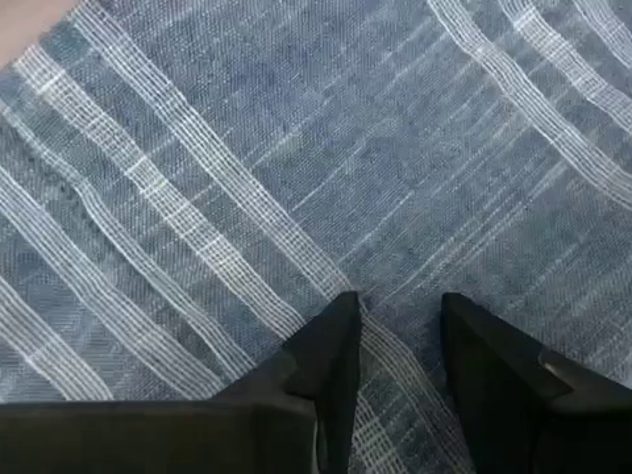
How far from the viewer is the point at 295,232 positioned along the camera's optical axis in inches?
4.38

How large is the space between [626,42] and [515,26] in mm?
33

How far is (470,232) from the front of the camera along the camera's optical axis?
4.29 inches

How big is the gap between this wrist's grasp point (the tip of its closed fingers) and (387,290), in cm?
0.7

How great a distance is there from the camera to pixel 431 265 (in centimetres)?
10.8

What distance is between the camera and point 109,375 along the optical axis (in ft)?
0.35

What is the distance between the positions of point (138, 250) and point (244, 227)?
2.6 cm

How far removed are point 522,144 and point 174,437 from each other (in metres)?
0.11

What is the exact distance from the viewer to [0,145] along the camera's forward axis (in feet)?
0.38

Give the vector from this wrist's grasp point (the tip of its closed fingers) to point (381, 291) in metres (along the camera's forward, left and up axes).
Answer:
(0.000, 0.004, 0.006)

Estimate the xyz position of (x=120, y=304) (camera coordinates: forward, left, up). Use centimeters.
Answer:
(10.9, 4.7, -1.7)

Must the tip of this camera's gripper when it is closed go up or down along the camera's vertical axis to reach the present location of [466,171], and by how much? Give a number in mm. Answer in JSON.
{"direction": "up", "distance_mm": 38}

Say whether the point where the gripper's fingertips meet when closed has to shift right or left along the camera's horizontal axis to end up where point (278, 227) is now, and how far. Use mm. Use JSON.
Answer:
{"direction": "left", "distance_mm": 31}

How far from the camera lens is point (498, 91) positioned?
113 millimetres

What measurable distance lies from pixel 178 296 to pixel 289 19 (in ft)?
0.26

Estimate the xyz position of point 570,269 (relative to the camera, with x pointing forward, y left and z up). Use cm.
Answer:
(10.5, -6.7, -0.8)

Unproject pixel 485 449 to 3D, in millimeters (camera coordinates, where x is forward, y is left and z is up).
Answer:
(76, -32, -40)

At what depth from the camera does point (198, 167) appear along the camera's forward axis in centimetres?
11.4

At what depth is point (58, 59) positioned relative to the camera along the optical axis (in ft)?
0.39

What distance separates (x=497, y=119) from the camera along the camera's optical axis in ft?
0.37

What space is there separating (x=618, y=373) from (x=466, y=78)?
8.6 centimetres

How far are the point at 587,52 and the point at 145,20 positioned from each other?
12.2 centimetres
